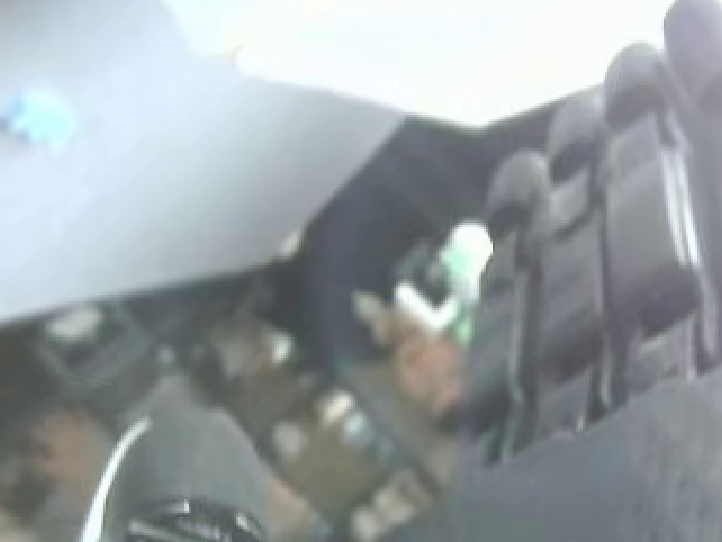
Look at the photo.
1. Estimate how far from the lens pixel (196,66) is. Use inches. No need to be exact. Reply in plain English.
I'd say 19 inches.
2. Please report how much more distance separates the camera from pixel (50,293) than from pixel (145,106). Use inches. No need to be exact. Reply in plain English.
It's 4 inches deeper.
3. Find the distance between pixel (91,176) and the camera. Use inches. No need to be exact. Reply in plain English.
I'd say 19 inches.
